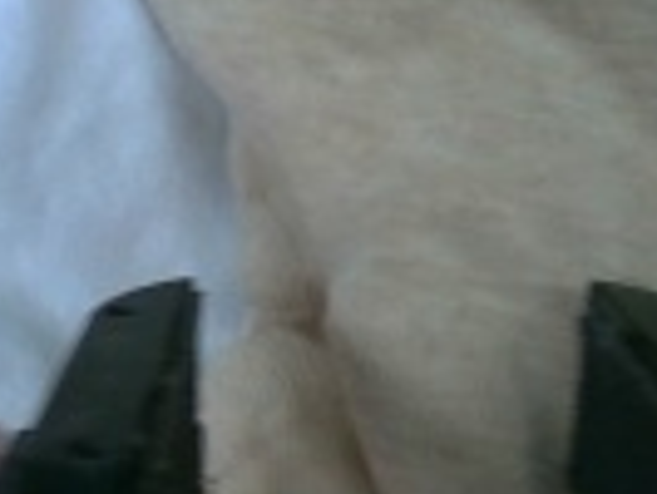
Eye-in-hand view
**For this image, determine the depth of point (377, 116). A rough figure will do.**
Relative to the camera, point (377, 116) sits at a depth of 0.11 m.

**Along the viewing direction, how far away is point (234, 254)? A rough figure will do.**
In camera coordinates, point (234, 254) has a depth of 0.15 m.

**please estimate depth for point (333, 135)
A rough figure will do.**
Point (333, 135) sits 0.11 m from the camera.

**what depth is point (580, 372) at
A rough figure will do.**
Looking through the camera, point (580, 372) is about 0.09 m away.

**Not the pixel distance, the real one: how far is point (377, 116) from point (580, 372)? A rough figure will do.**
The 3D distance between point (377, 116) and point (580, 372) comes to 0.04 m.

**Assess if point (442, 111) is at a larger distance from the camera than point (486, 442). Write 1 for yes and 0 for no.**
1

